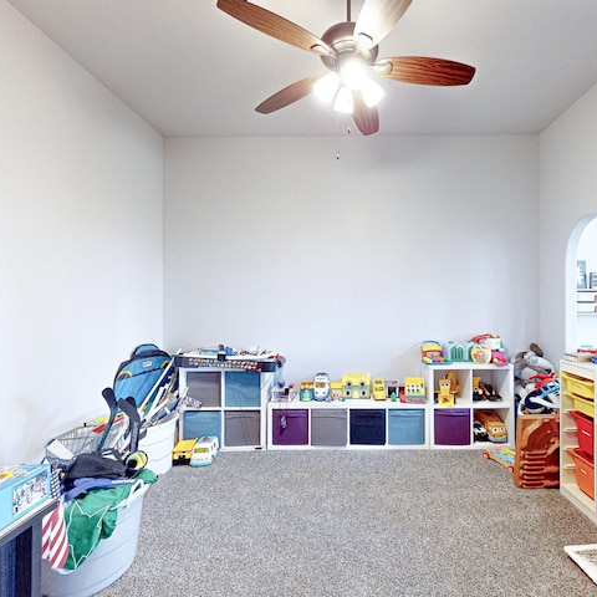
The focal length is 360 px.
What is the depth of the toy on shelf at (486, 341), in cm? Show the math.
Edge pixels: (470, 339), (502, 343)
Actual span ≈ 29.2 cm
Span in pixels = √((502 − 470)² + (343 − 339)²) = 32 px
Depth = focal length × actual span / span in pixels = 360 × 29.2 / 32 = 328.5 cm
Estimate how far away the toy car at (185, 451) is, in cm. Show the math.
Edge pixels: (173, 463), (198, 439)
Actual span ≈ 26.3 cm
Span in pixels = √((198 − 173)² + (463 − 439)²) = 35 px
Depth = focal length × actual span / span in pixels = 360 × 26.3 / 35 = 270.5 cm
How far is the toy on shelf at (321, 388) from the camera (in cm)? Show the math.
Edge pixels: (321, 372), (321, 401)
Actual span ≈ 24.8 cm
Span in pixels = 401 − 372 = 29 px
Depth = focal length × actual span / span in pixels = 360 × 24.8 / 29 = 307.9 cm
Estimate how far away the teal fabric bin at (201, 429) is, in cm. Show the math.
Edge pixels: (180, 429), (222, 429)
Actual span ≈ 34.9 cm
Span in pixels = 222 − 180 = 42 px
Depth = focal length × actual span / span in pixels = 360 × 34.9 / 42 = 299.1 cm
